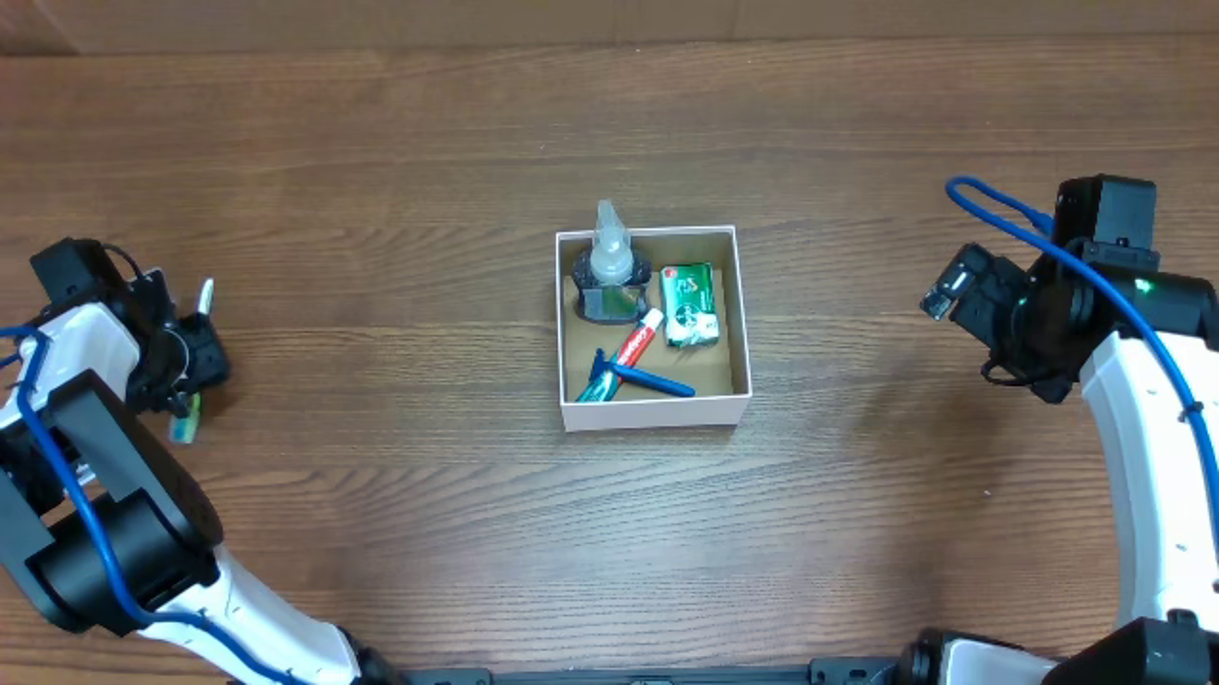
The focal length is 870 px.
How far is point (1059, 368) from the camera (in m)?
0.702
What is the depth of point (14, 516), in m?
0.470
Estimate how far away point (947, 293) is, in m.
0.723
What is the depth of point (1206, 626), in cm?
40.5
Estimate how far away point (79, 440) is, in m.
0.478
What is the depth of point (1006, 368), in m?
0.718
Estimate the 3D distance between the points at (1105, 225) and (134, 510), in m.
0.628
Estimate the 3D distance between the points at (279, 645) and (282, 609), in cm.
4.0
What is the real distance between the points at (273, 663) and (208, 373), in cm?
34.3
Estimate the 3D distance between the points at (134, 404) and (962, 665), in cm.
76.1
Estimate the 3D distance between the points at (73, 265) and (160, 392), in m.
0.156
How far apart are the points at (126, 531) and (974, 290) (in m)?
0.622
